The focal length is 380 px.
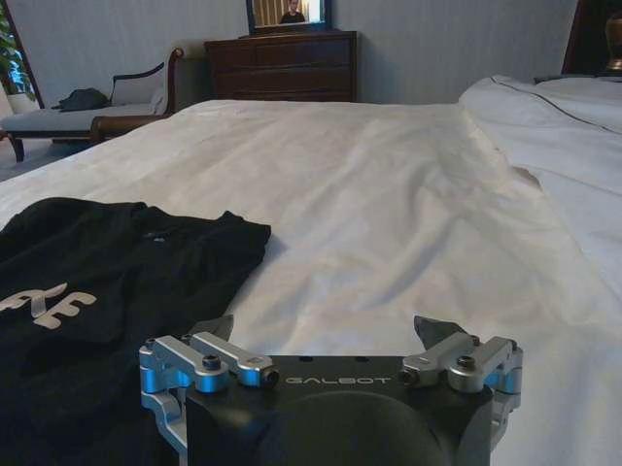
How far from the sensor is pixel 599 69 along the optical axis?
2.688 m

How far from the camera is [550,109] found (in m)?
0.747

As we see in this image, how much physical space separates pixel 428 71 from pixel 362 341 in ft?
10.800

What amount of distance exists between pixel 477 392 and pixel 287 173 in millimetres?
619

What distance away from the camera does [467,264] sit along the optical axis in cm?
42.7

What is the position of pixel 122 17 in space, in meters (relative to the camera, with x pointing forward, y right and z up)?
(3.401, -1.651, 1.962)

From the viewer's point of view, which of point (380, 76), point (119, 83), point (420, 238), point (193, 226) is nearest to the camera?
point (420, 238)

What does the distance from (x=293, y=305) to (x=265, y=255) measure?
0.105 m

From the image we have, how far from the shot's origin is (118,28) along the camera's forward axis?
3448mm

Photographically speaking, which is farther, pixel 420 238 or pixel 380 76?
pixel 380 76

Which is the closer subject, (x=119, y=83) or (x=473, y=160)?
(x=473, y=160)

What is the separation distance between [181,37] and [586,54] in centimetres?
323.6

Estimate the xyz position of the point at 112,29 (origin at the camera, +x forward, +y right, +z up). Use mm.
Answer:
(3462, -1779, 1891)

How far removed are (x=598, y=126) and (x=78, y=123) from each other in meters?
3.589

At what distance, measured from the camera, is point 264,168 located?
0.743 m

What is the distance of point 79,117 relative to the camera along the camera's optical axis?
3189 millimetres

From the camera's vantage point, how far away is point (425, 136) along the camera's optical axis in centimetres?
83.5

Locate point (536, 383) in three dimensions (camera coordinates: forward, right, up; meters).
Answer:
(0.273, 0.167, -0.108)

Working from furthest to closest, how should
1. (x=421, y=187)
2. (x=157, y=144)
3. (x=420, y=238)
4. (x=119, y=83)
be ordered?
(x=119, y=83)
(x=157, y=144)
(x=421, y=187)
(x=420, y=238)

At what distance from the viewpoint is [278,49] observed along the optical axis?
2.818 metres

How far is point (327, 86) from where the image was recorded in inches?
112.86

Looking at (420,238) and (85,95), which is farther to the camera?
(85,95)

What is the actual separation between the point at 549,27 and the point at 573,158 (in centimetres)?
309.5
